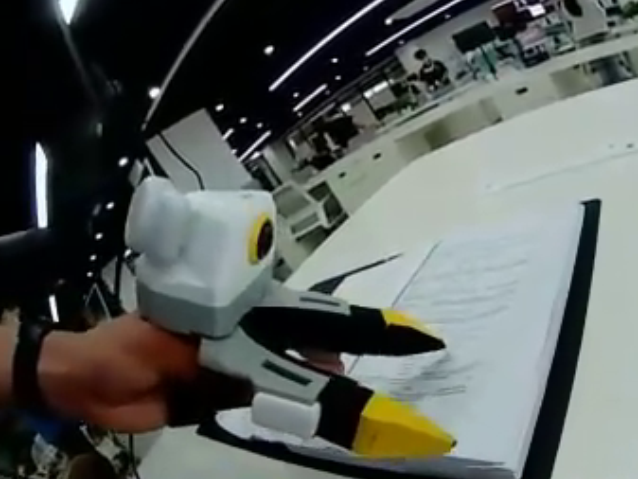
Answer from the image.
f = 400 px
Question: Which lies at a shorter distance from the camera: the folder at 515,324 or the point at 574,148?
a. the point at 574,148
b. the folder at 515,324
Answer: b. the folder at 515,324

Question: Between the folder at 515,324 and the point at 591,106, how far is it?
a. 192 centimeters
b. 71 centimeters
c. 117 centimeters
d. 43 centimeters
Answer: b. 71 centimeters

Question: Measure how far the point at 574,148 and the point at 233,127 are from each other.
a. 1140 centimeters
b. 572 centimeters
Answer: b. 572 centimeters

